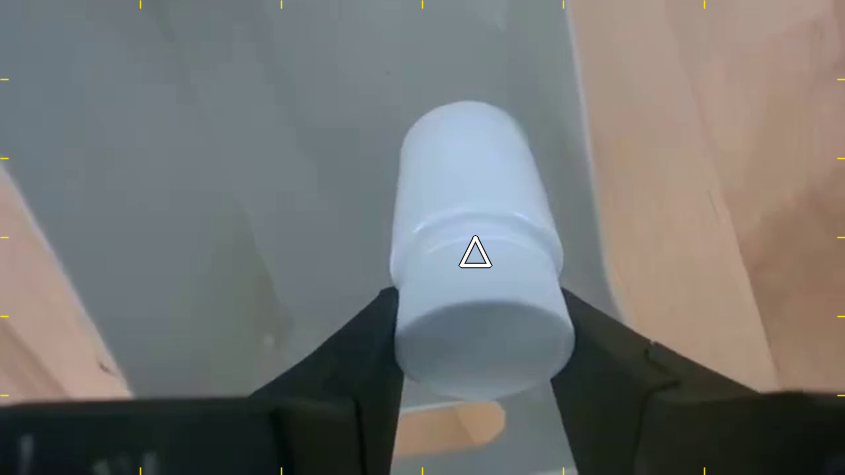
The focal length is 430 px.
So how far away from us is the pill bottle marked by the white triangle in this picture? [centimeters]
approx. 8.0 centimeters
